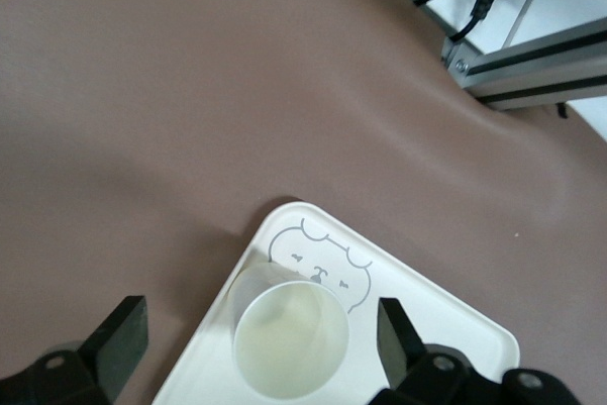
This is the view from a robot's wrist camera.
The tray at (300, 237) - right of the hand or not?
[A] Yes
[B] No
[A] Yes
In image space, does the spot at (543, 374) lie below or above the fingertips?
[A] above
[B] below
[B] below
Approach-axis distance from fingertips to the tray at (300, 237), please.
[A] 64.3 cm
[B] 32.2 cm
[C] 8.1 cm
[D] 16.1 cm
[D] 16.1 cm
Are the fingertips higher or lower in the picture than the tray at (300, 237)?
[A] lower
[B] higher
[A] lower
